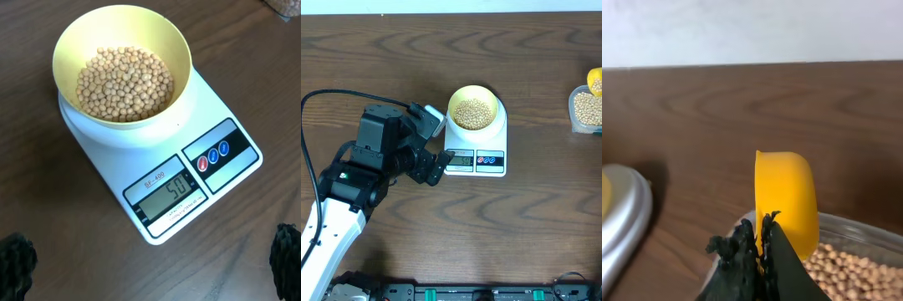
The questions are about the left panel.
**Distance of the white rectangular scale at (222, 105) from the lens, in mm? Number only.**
295

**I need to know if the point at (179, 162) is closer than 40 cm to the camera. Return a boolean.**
true

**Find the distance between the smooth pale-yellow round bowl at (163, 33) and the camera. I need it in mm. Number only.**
257

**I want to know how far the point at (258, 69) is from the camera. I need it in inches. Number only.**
13.4

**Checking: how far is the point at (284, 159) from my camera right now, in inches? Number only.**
11.9

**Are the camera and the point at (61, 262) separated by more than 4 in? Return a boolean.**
true

